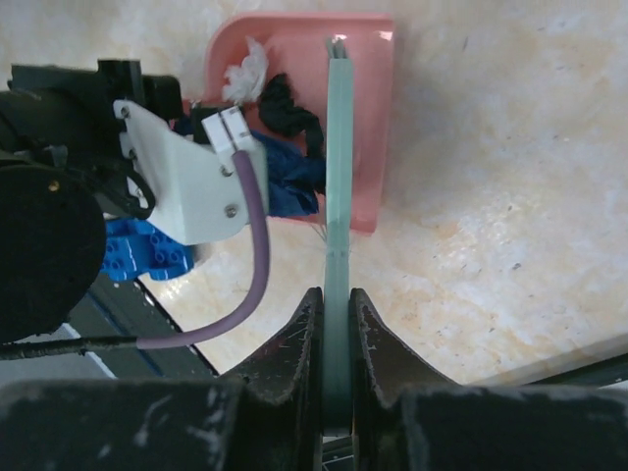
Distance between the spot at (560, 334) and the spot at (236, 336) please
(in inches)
About 11.1 in
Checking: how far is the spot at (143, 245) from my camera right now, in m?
About 0.383 m
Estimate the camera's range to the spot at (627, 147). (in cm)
About 24.6 cm
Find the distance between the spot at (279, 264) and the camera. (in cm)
About 37.0 cm
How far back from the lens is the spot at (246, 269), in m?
About 0.384 m
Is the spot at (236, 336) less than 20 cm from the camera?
No
